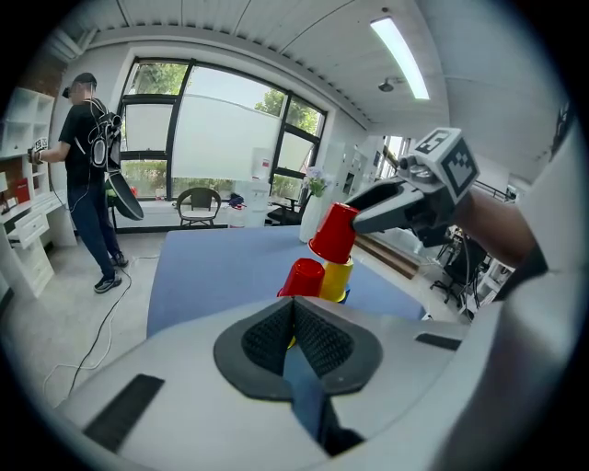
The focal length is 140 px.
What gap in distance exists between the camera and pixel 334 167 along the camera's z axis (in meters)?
2.46

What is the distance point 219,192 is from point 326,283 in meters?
2.47

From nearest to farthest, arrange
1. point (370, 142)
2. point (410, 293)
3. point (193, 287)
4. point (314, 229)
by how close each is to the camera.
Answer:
point (193, 287) → point (314, 229) → point (410, 293) → point (370, 142)

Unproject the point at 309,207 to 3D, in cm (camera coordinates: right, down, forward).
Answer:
(7.3, -9.8, 58.0)

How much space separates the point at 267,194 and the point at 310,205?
156.2 cm

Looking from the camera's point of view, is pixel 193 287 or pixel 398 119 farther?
pixel 398 119

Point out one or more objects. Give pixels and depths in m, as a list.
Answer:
- held cup (333, 231): 0.190 m
- yellow cup (338, 275): 0.235 m

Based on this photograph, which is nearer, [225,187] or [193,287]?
[193,287]

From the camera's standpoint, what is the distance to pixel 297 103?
6.978 feet

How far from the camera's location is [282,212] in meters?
1.83

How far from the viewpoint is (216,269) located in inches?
13.86

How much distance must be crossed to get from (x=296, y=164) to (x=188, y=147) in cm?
201.5

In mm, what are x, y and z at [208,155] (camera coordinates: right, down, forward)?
(-1298, -1156, 1801)

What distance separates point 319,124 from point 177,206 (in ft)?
9.99

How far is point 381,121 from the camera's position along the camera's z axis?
250.3 centimetres

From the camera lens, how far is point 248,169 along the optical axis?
225.4 centimetres

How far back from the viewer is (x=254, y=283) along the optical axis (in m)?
0.34

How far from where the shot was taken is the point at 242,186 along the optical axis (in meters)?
2.37
